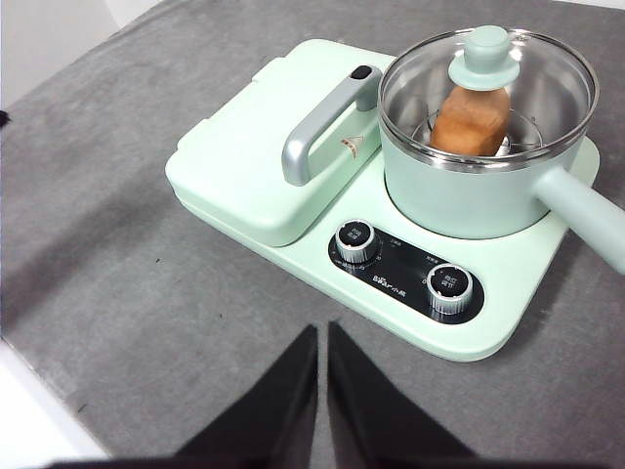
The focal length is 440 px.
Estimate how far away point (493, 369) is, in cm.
35.5
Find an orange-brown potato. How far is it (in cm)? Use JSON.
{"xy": [472, 121], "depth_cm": 33.3}
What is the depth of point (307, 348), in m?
0.10
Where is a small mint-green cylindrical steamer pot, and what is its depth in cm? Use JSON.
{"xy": [470, 197], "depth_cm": 32.4}
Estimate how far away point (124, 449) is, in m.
0.37
